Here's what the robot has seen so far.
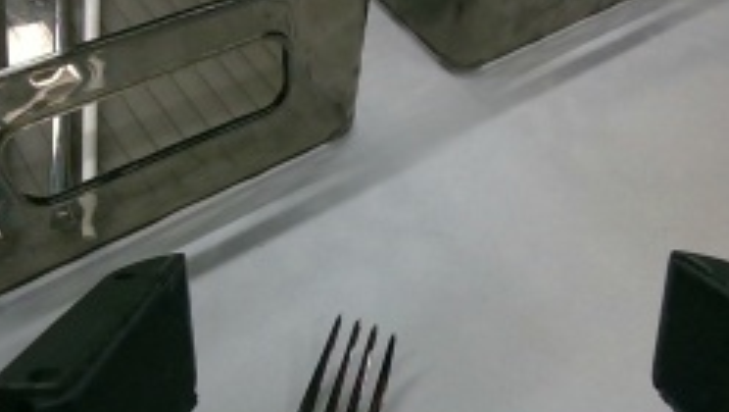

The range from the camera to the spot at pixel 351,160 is 23.8 cm.
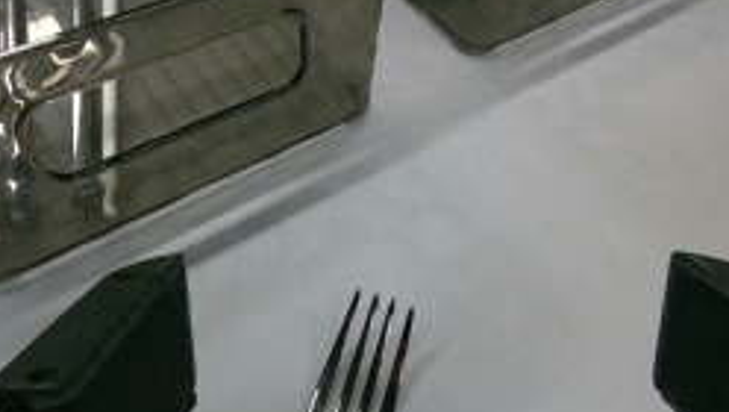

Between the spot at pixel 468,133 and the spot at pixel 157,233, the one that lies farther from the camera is the spot at pixel 468,133.
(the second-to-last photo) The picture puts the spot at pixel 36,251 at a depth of 18.8 cm.
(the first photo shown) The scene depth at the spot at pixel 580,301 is 21.0 cm.
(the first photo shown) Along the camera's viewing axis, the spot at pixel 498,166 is 24.3 cm out.
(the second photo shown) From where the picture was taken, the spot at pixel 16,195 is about 17.3 cm away.
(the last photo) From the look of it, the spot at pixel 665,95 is 26.6 cm from the camera.
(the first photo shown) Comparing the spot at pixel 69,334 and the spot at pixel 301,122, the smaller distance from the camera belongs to the spot at pixel 69,334.
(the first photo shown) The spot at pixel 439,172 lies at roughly 23.9 cm from the camera.
